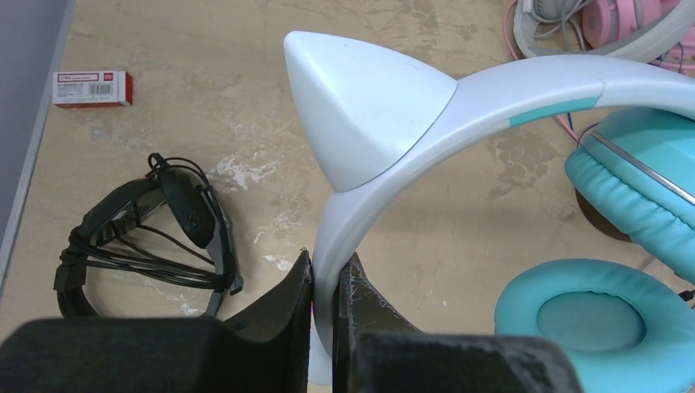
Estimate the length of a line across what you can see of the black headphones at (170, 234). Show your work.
Physical span ≈ 14.8 cm
Opposite edges: (69, 235), (231, 234)
Apparent span = √((231 - 69)² + (235 - 234)²) = 162 px
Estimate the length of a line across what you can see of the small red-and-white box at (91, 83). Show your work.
Physical span ≈ 4.1 cm
Opposite edges: (91, 71), (93, 106)
Apparent span = √((93 - 91)² + (106 - 71)²) = 35 px
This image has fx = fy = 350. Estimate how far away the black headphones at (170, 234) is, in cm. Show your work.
Depth = focal length · physical span / apparent span = 350 · 14.8 / 162 = 32.0 cm
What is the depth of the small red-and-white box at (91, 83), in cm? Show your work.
Depth = focal length · physical span / apparent span = 350 · 4.1 / 35 = 41.0 cm
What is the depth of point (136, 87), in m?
0.412
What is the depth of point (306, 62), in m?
0.096
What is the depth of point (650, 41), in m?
0.344
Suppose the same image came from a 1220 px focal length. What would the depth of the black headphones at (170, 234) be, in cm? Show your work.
Depth = focal length · physical span / apparent span = 1220 · 14.8 / 162 = 111.5 cm
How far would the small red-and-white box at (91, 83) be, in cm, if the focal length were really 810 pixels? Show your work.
Depth = focal length · physical span / apparent span = 810 · 4.1 / 35 = 94.9 cm
